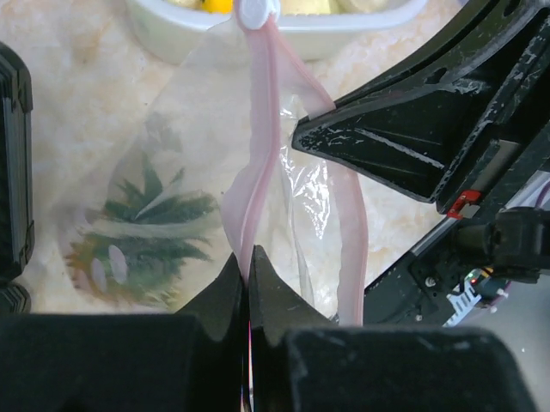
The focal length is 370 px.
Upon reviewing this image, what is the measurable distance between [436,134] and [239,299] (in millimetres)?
133

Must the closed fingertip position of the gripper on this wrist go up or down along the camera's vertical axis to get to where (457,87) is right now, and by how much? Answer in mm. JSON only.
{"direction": "up", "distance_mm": 68}

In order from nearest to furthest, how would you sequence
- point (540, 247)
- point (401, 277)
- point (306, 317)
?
point (306, 317), point (540, 247), point (401, 277)

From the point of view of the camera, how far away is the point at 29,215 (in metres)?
0.328

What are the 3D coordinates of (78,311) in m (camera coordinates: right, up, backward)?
(-0.218, -0.117, -0.396)

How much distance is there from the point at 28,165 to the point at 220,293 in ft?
0.956

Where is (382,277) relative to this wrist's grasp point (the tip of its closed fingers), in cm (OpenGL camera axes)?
(16.0, -8.1, -38.0)

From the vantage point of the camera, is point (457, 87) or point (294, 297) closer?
point (294, 297)

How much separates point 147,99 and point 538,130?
0.401m

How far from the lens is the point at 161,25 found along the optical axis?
13.80 inches

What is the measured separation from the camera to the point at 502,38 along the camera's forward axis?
138mm

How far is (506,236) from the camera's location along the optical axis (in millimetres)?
452

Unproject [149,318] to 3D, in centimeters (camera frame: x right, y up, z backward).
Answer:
(-1.1, -1.0, -3.3)

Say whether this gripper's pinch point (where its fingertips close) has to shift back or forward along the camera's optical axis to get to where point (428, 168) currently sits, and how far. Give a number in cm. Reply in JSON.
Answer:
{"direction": "forward", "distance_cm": 4.1}

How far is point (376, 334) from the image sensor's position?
33 mm

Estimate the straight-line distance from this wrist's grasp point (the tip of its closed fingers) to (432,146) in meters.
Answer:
0.105

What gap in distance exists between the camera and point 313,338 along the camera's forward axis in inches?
1.33

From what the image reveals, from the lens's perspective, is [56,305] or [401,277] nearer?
[56,305]

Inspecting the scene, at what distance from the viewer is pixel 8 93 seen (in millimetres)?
243

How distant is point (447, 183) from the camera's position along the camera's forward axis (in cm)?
18.5

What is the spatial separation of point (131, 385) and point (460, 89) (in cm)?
16.8

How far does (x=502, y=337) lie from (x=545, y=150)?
544 mm

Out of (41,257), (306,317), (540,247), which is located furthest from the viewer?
(540,247)

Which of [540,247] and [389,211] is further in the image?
[389,211]

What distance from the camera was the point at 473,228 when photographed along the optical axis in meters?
0.526

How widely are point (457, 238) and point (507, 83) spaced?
1.475 ft

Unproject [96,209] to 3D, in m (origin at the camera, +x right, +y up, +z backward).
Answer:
(-0.198, -0.003, -0.399)
